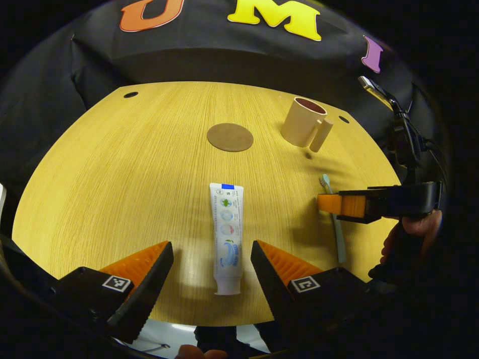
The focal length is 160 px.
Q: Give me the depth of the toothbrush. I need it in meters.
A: 0.189 metres.
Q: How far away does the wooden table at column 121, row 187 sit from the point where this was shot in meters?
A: 0.224 metres.
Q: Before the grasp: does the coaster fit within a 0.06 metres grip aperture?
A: Nope.
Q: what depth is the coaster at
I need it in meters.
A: 0.302 metres.
